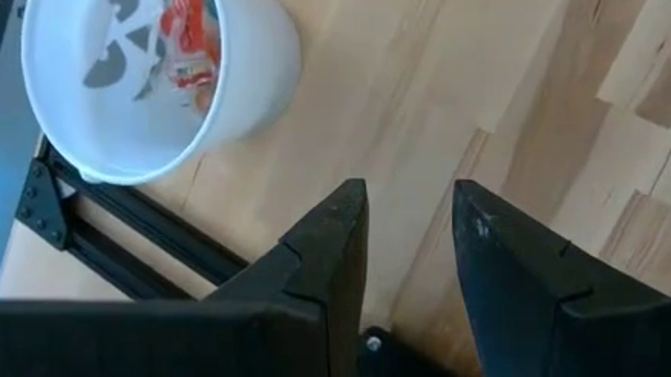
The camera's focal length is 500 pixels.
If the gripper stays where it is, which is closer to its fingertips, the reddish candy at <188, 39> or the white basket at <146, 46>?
The reddish candy
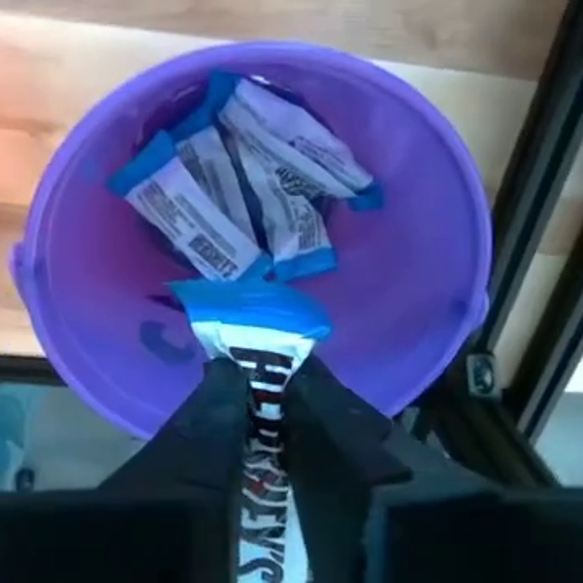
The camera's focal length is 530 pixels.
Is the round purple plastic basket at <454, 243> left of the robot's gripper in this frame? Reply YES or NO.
NO
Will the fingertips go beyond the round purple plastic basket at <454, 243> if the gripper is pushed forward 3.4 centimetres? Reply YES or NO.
NO
